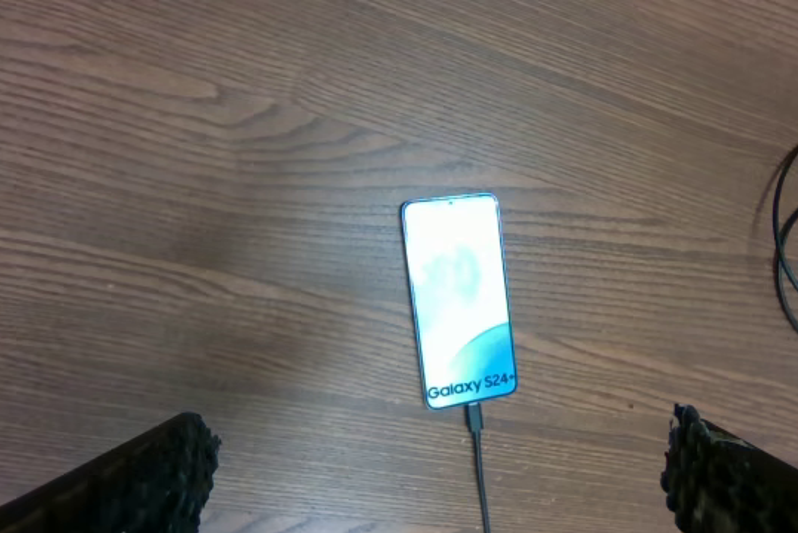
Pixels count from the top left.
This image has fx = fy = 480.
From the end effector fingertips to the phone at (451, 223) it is 10.7 inches.
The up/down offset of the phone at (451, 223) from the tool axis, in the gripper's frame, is 2.2 inches down.
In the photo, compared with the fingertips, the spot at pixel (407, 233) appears higher.
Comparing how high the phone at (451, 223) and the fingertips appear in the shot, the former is higher.
